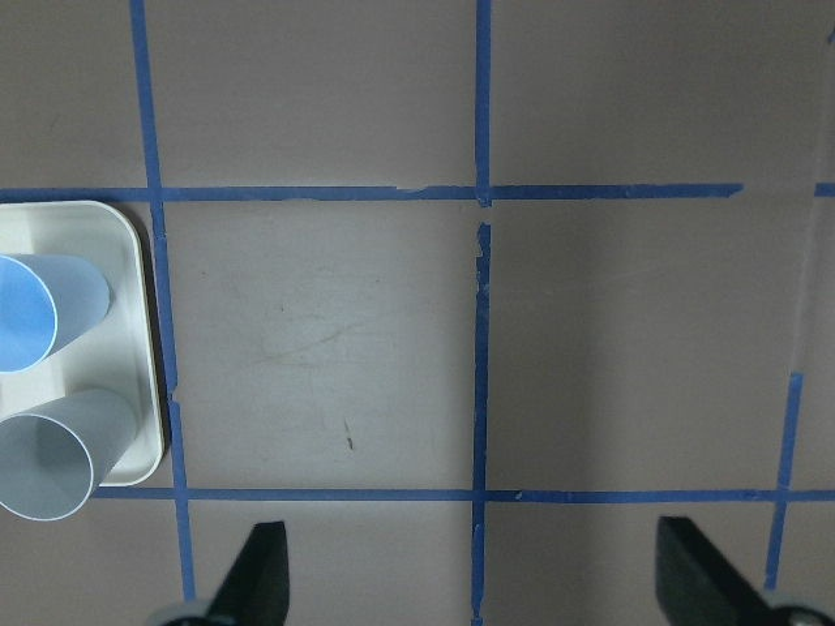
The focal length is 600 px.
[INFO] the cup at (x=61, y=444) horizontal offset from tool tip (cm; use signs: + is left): 29
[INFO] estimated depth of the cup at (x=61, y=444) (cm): 46
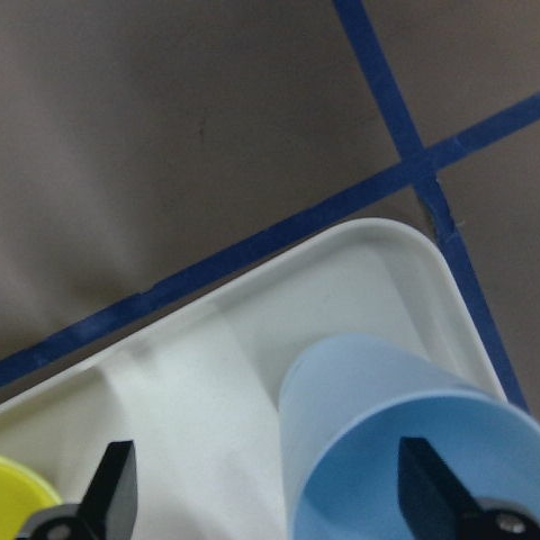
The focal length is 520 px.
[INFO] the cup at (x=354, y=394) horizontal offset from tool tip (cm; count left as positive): -3
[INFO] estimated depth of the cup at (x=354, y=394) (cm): 18
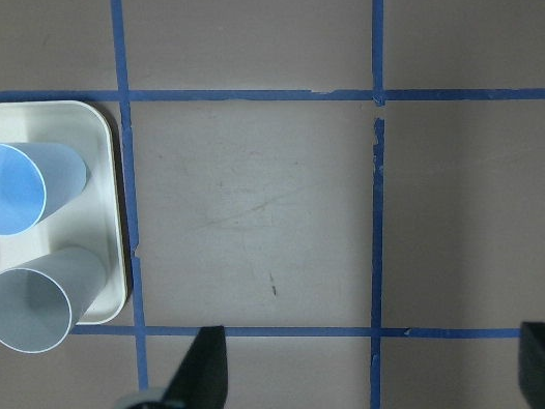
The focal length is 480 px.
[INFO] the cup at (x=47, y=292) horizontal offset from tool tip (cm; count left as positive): 29
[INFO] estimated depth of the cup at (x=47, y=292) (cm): 46
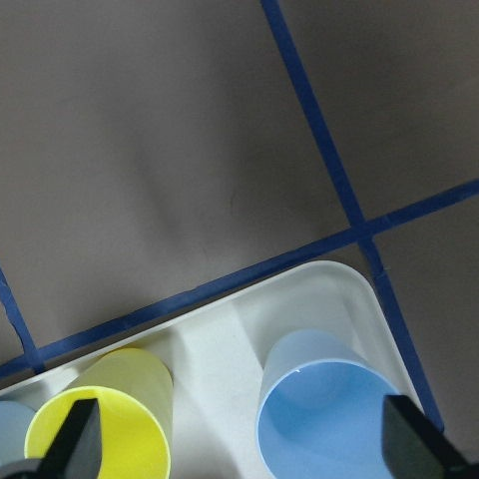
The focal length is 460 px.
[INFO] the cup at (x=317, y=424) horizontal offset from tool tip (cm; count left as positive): -5
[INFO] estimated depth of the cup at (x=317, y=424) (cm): 24
